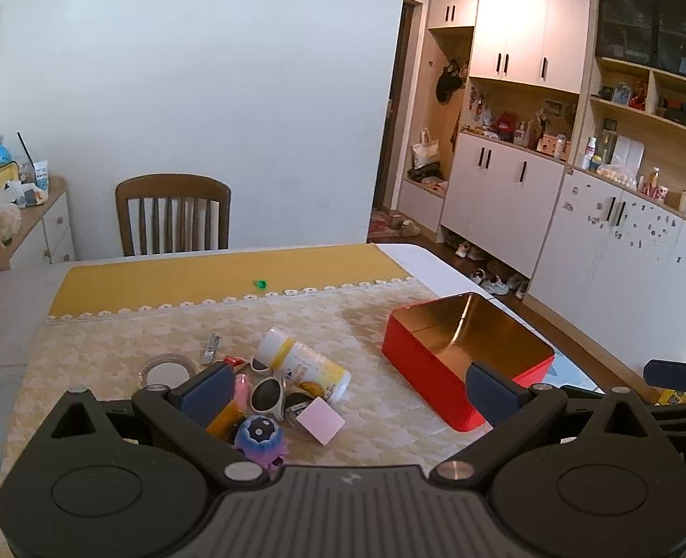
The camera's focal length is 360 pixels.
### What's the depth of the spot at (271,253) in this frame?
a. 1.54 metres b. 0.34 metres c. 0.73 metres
c.

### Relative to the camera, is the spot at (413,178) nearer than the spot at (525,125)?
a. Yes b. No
b.

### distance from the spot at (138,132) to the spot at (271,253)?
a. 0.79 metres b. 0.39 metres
a.

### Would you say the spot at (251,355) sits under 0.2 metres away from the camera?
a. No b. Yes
a.

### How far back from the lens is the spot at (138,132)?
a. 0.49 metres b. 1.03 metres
b.

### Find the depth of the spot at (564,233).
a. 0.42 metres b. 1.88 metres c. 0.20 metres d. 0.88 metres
b.

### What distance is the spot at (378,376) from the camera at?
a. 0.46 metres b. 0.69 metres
a.

